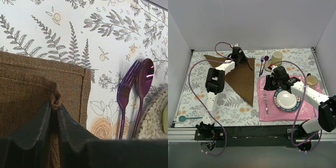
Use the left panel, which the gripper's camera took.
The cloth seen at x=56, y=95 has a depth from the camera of 0.165 metres.
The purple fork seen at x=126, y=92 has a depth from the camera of 0.254 metres.
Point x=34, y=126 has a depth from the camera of 0.092 metres.
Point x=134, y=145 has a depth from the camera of 0.035 metres.
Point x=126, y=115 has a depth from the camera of 0.259 metres.
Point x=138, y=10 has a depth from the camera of 0.276 metres.
